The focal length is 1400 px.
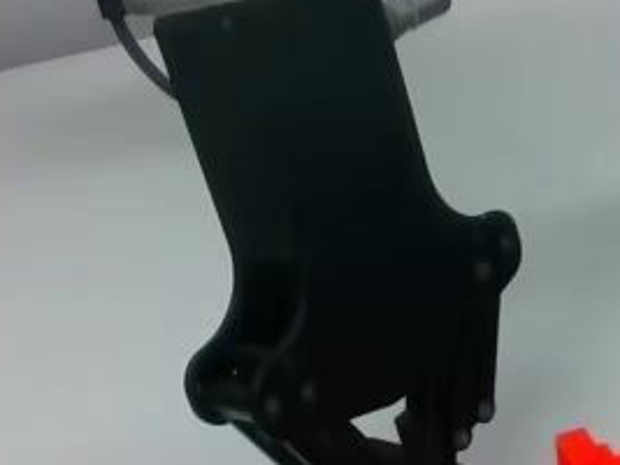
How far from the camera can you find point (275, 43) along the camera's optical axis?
293mm

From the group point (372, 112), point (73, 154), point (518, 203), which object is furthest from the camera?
point (73, 154)

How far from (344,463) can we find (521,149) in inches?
10.94

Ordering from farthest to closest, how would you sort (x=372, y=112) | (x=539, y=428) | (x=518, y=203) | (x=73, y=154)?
(x=73, y=154), (x=518, y=203), (x=539, y=428), (x=372, y=112)

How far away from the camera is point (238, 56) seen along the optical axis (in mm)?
293

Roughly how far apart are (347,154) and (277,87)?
2.1 cm

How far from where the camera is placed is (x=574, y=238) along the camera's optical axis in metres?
0.516

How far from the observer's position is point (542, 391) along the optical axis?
445mm

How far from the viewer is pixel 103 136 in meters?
0.664

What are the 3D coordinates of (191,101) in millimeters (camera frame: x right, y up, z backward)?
(-25, 28, -300)

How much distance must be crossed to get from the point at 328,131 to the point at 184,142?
1.139ft

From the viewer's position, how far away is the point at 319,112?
29.8 cm

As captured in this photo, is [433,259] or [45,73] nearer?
[433,259]

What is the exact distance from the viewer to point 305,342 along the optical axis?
0.309m

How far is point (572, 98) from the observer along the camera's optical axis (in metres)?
0.607

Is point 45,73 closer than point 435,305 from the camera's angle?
No

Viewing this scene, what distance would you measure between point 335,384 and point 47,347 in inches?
9.16

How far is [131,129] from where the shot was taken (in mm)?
663

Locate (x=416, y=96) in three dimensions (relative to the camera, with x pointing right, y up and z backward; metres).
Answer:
(0.048, 0.062, -0.638)

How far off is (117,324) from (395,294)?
233 millimetres

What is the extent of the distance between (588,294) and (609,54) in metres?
0.185

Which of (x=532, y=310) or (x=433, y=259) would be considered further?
(x=532, y=310)

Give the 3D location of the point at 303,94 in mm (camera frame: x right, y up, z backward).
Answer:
(-1, 29, -297)
